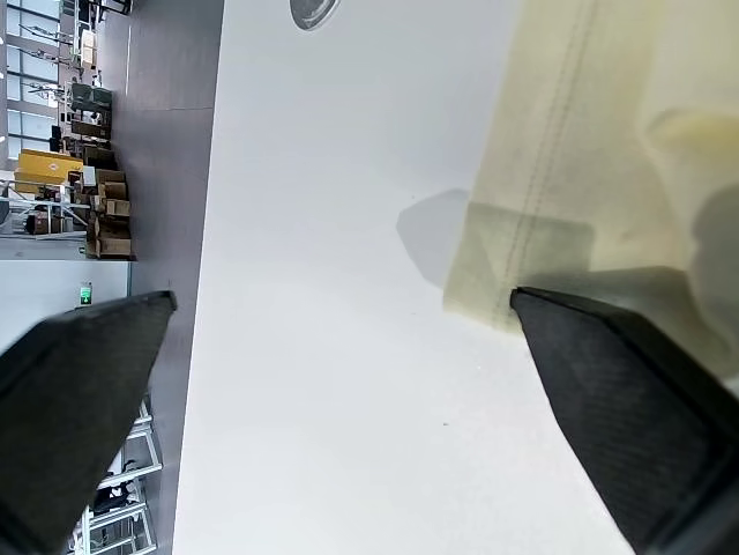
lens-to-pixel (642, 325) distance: 62 mm
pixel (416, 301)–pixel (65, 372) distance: 107 mm
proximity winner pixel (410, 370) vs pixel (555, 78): Pixel (555, 78)
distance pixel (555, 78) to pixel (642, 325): 73 mm
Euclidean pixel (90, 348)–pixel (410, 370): 105 mm
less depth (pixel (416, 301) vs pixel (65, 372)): Pixel (65, 372)
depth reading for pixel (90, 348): 65 mm
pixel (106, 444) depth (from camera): 71 mm
